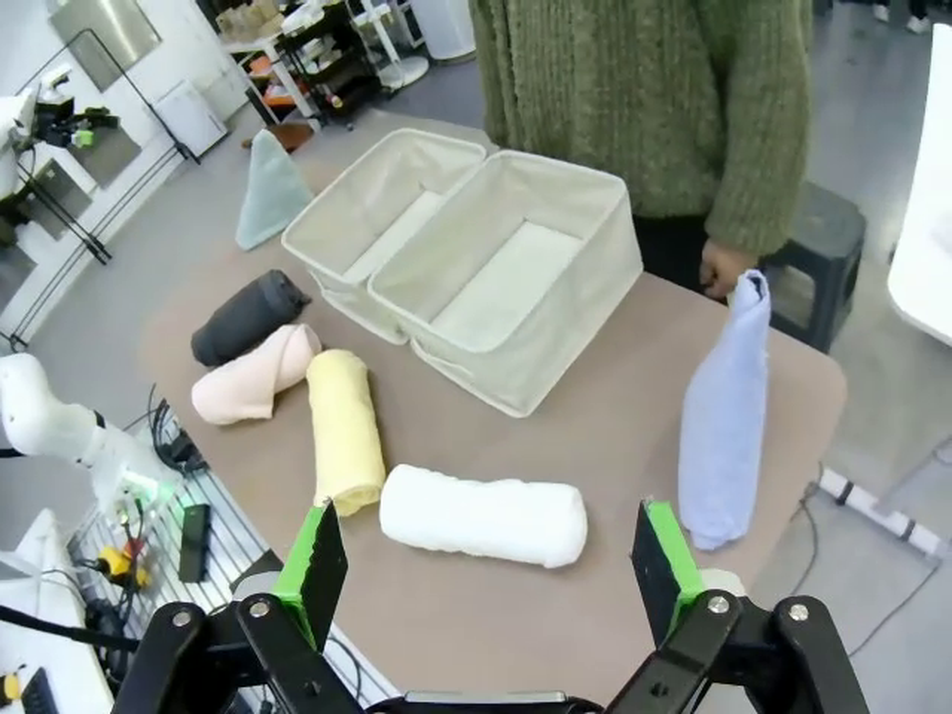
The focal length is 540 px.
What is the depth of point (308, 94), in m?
2.945
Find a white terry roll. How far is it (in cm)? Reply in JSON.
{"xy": [510, 519], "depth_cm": 51.0}
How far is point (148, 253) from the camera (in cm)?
308.3
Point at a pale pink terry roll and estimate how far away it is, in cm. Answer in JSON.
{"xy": [235, 393], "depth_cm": 73.9}
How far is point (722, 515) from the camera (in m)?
0.474
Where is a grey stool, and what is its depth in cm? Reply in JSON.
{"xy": [824, 249], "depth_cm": 114.5}
